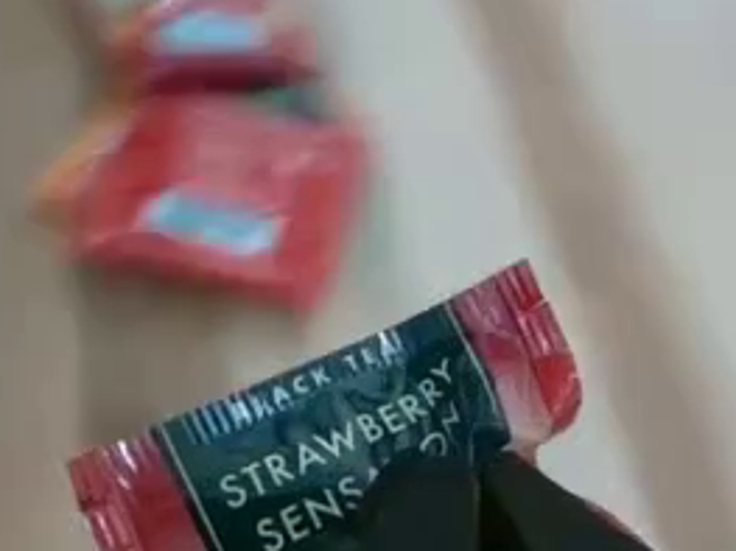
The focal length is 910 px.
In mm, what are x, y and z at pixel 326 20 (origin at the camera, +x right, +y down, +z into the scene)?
(-14, -83, 304)

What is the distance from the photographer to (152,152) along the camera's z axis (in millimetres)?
246

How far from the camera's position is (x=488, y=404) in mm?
114

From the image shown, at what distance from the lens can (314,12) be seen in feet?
1.003

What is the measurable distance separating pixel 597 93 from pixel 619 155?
0.028 meters

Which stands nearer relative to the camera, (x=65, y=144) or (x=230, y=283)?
(x=230, y=283)

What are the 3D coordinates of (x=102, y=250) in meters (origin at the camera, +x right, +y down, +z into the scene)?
(-0.066, -0.006, 0.229)

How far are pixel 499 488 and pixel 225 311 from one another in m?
0.148

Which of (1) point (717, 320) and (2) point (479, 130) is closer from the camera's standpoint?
(1) point (717, 320)

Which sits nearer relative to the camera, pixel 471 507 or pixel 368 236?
pixel 471 507

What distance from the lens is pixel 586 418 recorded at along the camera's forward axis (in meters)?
0.231

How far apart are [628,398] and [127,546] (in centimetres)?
16.4

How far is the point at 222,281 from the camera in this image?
226 millimetres

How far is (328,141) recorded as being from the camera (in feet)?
0.859

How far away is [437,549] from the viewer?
77 millimetres

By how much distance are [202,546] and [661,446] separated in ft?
0.518

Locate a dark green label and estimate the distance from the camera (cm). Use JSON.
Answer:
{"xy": [328, 499], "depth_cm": 10.7}

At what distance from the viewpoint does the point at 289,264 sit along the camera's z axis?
0.750ft
